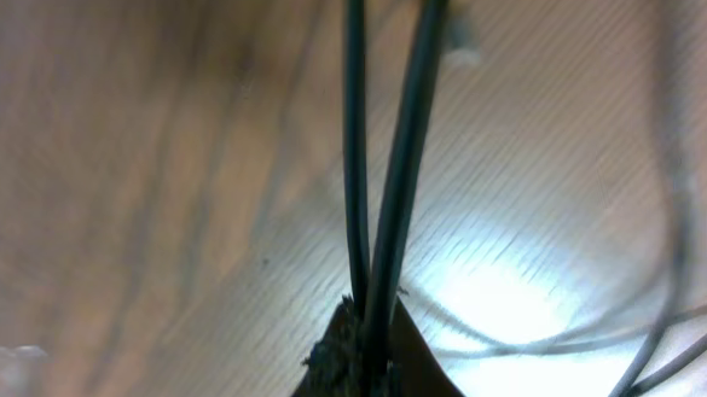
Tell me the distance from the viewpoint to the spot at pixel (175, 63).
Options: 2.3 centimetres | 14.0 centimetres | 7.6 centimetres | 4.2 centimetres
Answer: 14.0 centimetres
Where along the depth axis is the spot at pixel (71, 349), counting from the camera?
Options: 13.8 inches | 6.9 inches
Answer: 6.9 inches
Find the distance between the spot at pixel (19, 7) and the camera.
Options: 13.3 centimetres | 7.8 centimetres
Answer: 13.3 centimetres
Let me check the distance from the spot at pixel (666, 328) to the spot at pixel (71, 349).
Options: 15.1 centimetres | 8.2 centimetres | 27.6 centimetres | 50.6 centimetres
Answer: 27.6 centimetres
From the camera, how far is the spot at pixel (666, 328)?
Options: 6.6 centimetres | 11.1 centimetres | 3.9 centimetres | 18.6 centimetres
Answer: 18.6 centimetres
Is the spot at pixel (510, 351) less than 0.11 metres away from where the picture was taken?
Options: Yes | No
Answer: No
